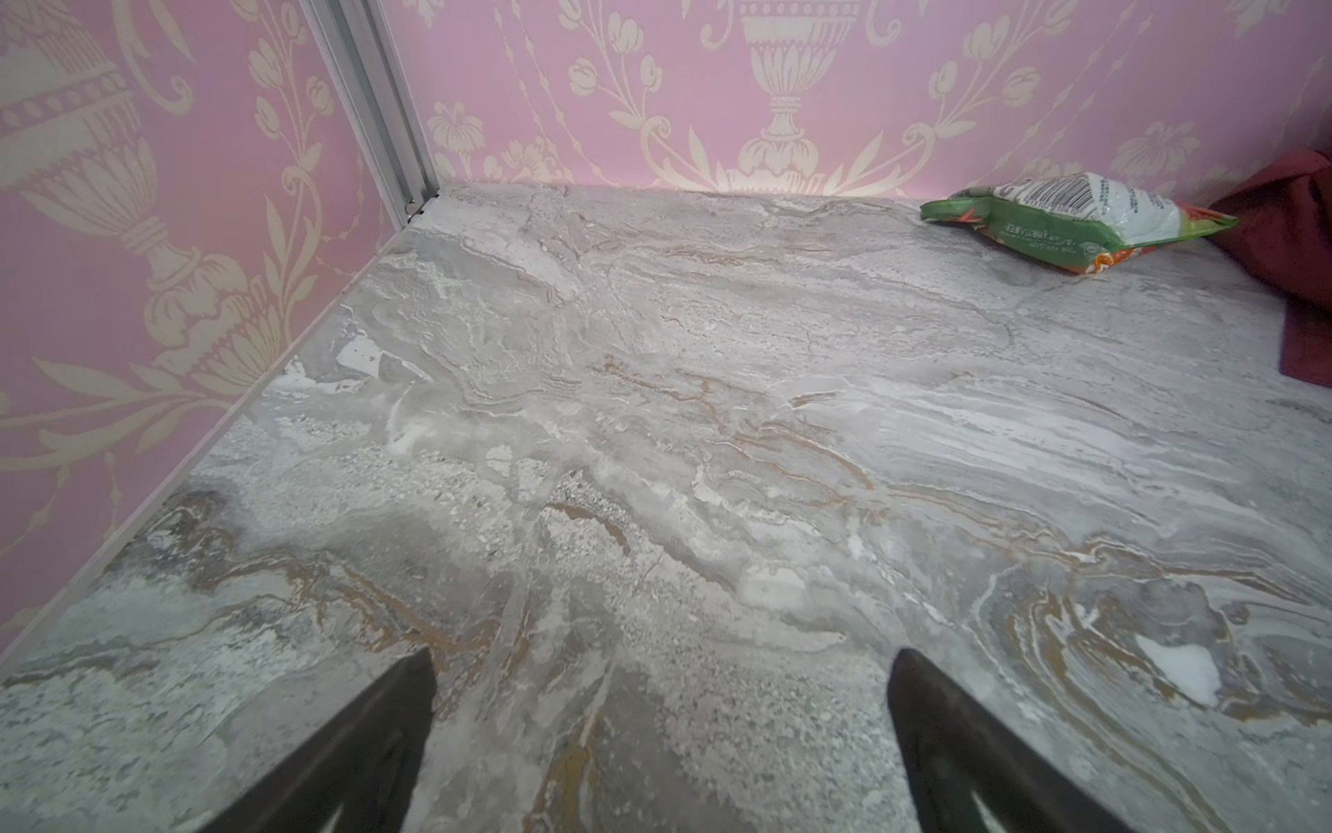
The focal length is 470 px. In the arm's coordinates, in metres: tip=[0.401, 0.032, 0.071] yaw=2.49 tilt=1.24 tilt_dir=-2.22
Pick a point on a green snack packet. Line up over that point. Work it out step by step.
Green snack packet: at (1079, 221)
Where the gripper would land: (656, 748)
Offset right in the image ≈ 0.236 m
Offset up in the image ≈ 0.220 m
Image right, in the arm's axes = (cos(yaw), sin(yaw)) = (cos(2.49), sin(2.49)) = (-0.795, 0.606)
Image up, in the arm's axes = (-sin(yaw), cos(yaw)) = (-0.606, -0.795)
Move = offset right × image right + offset up × image up = 0.236 × (-0.795, 0.606) + 0.220 × (-0.606, -0.795) = (-0.321, -0.032) m
Target = tip + move = (0.401, 0.032) + (-0.321, -0.032) = (0.080, 0.000) m
Distance to move = √((-0.321)² + (-0.032)²) = 0.323 m
Lined up already (within 0.02 m)? 0.323 ≥ 0.02, so no
